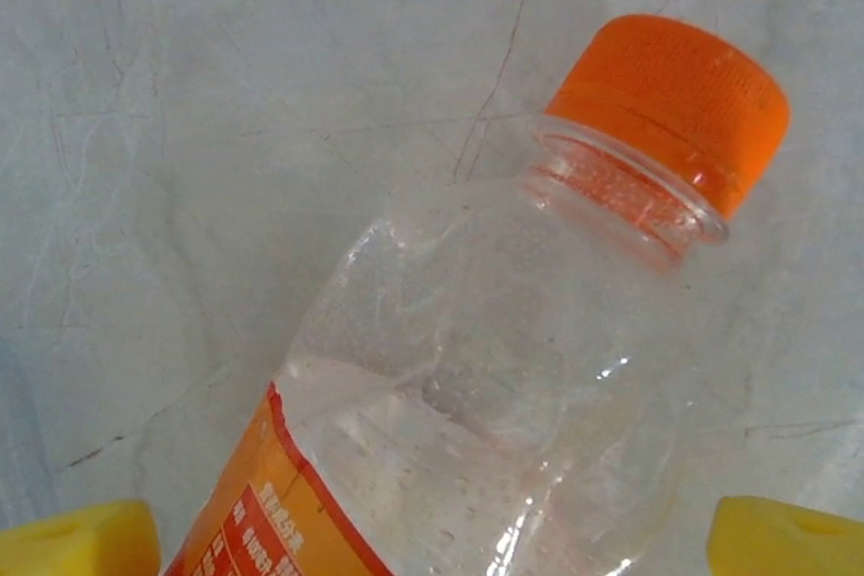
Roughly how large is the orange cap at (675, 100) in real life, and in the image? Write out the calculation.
Actual size ≈ 2.8 cm
Endpoints: (587, 48), (770, 156)
Size in pixels = √((770 - 587)² + (156 - 48)²) = 212 px
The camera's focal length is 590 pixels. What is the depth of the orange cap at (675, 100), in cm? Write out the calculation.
Depth = focal length × actual size / size in pixels = 590 × 2.8 / 212 = 7.8 cm
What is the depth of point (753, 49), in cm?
9.7
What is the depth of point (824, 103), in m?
0.097
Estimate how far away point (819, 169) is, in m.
0.099
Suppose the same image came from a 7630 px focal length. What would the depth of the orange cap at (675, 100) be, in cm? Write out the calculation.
Depth = focal length × actual size / size in pixels = 7630 × 2.8 / 212 = 100.8 cm
